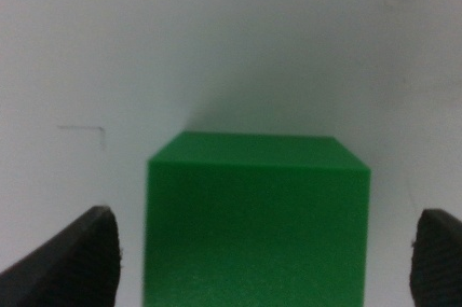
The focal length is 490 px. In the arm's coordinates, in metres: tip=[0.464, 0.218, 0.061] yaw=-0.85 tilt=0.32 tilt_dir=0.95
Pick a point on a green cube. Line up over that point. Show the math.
Green cube: pixel (257, 206)
Where the gripper would land: (267, 241)
Error right in the image: about -0.002 m
Error up in the image: about 0.010 m
Image right, in the arm's axes = (cos(yaw), sin(yaw)) = (cos(-0.85), sin(-0.85)) = (0.660, -0.751)
Image up, in the arm's axes = (-sin(yaw), cos(yaw)) = (0.751, 0.660)
Move = error right * image right + error up * image up = -0.002 * (0.660, -0.751) + 0.010 * (0.751, 0.660) = (0.006, 0.008) m
New position = tip + move = (0.464, 0.218) + (0.006, 0.008) = (0.470, 0.226) m
Length of the move = sqrt(0.006^2 + 0.008^2) = 0.010 m
Lined up before moving (within 0.02 m)? 0.010 < 0.02, so yes
